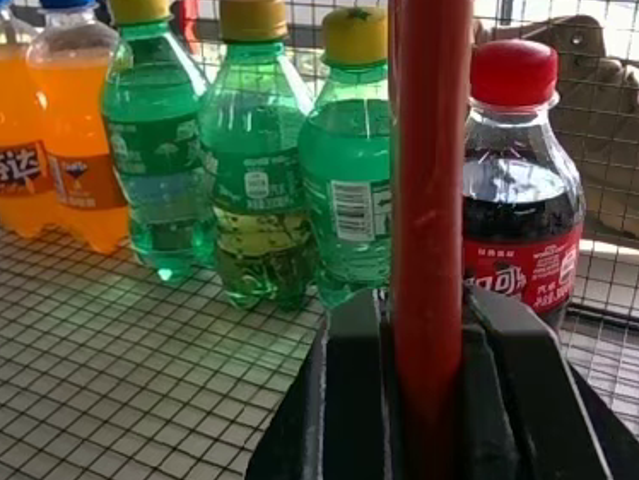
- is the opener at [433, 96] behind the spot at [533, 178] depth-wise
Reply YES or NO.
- NO
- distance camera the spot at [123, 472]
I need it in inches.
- about 10.6in
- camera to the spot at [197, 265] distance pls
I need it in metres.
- about 0.397m
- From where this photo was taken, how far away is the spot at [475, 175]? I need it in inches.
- about 9.4in
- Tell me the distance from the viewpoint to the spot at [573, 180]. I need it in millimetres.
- about 235mm
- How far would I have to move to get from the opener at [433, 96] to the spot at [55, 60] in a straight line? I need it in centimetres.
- about 36.8cm
